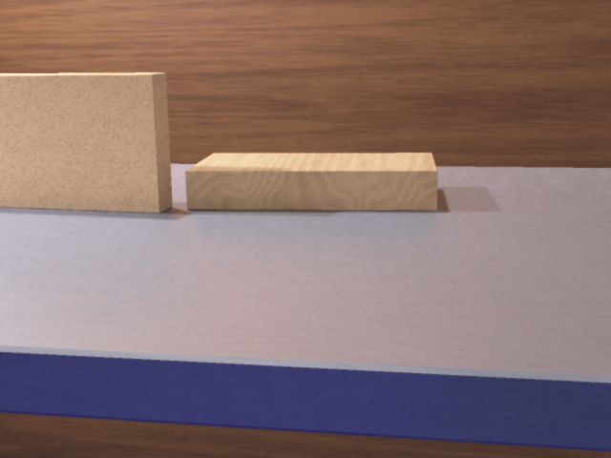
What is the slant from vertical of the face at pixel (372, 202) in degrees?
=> about 0 deg
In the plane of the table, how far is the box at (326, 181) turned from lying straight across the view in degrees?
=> about 6 deg
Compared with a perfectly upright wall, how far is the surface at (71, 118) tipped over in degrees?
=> about 0 deg
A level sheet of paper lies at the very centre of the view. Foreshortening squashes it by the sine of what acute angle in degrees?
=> about 12 deg
